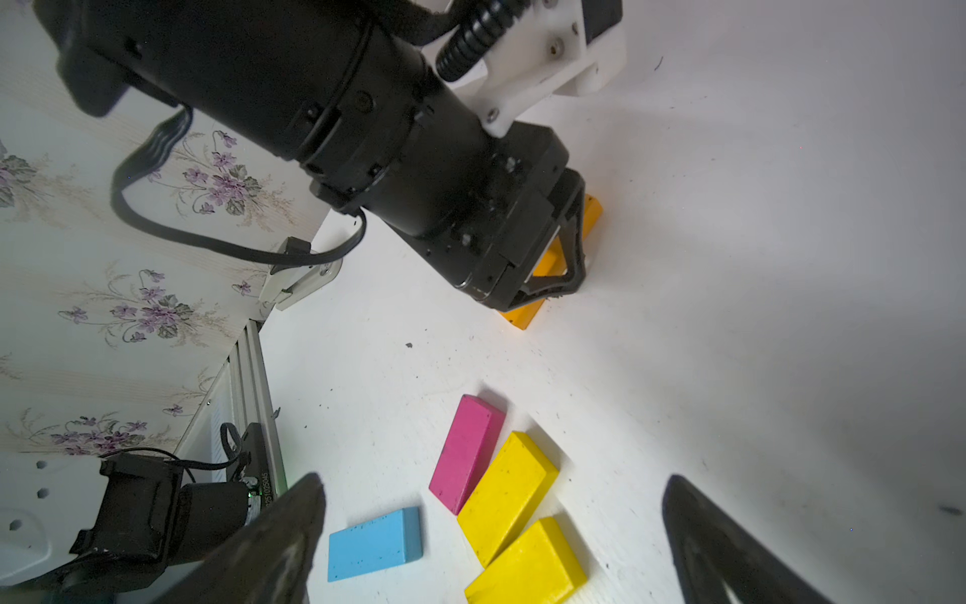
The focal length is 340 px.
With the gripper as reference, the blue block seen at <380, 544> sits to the left.
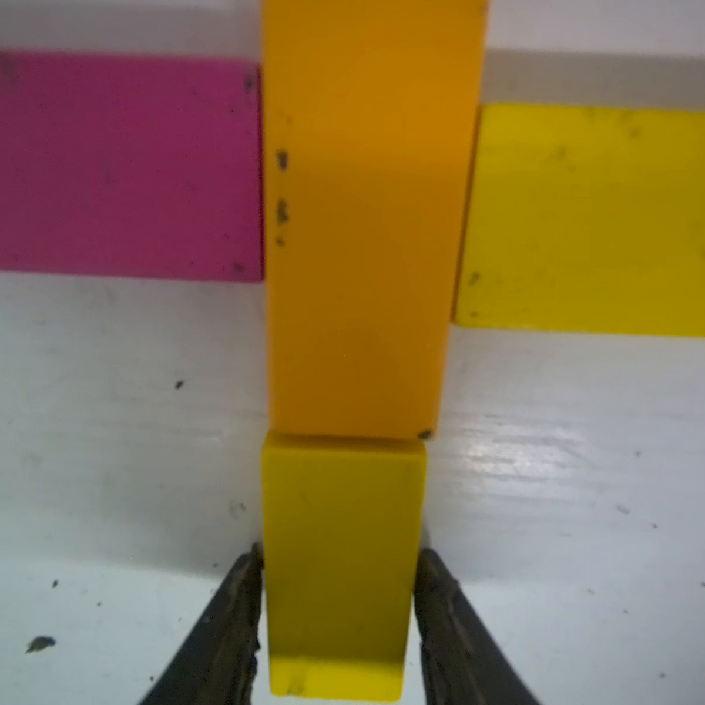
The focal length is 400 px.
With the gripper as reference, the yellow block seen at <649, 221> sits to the right.
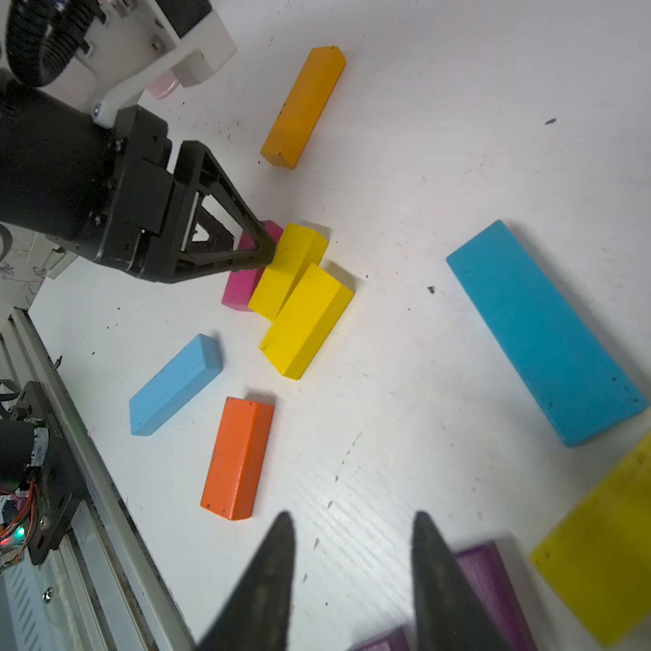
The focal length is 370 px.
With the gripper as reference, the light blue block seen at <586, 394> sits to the right.
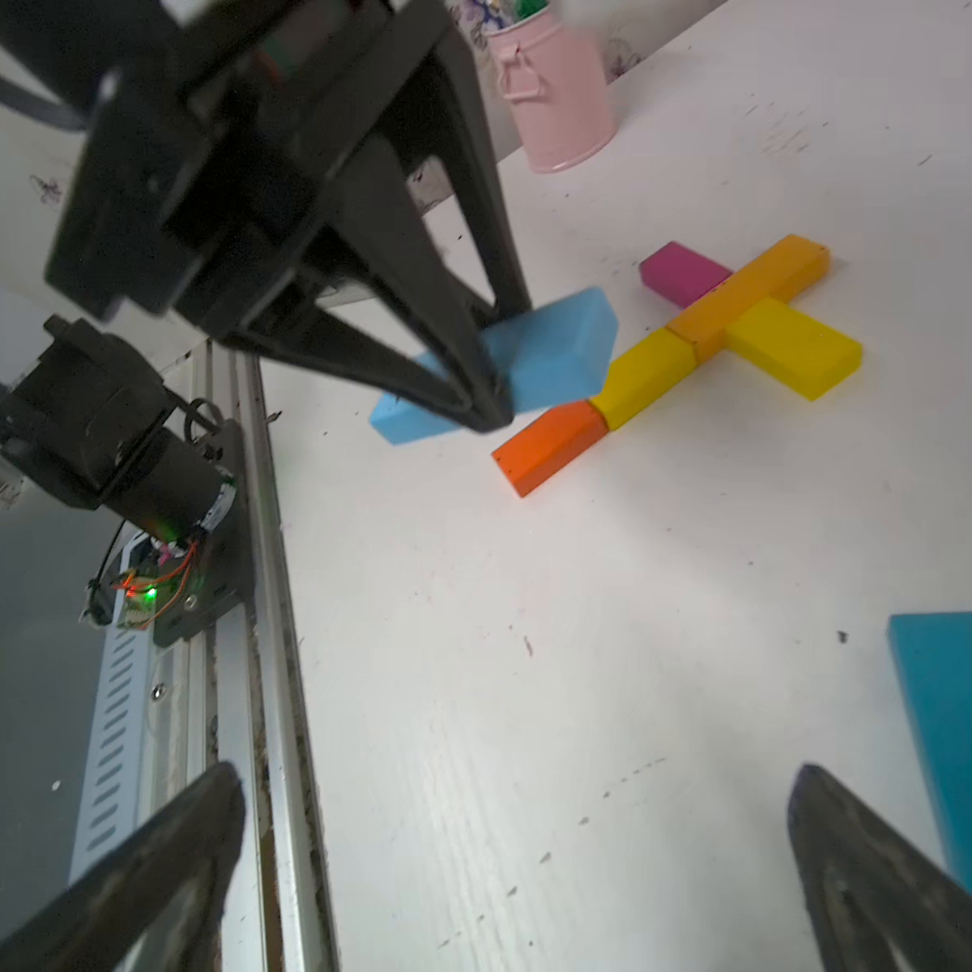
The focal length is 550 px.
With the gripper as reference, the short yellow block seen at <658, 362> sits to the right.
